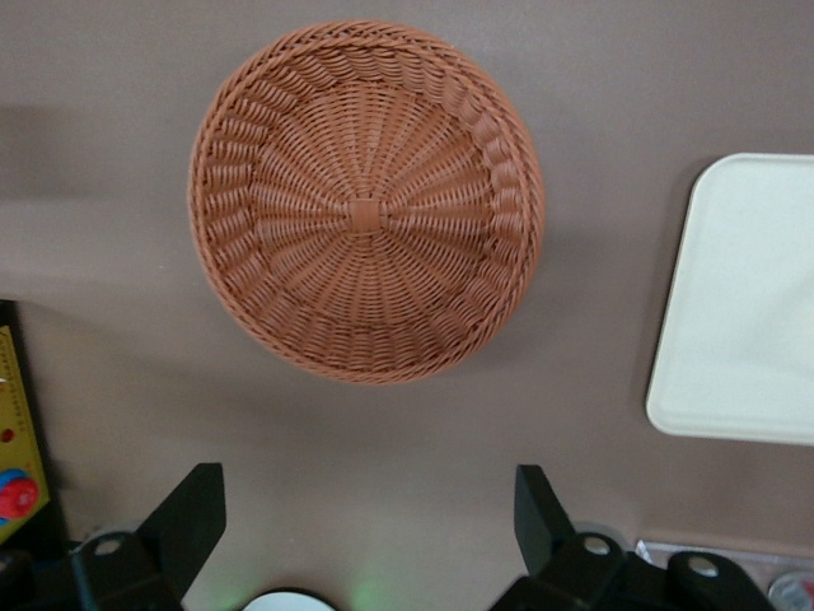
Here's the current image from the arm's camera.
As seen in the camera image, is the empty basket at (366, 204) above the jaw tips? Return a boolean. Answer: true
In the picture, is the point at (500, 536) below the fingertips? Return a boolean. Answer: true
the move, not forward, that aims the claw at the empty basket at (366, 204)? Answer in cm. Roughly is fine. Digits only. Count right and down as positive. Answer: [-2, -10]
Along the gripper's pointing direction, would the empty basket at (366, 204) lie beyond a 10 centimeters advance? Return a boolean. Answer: true
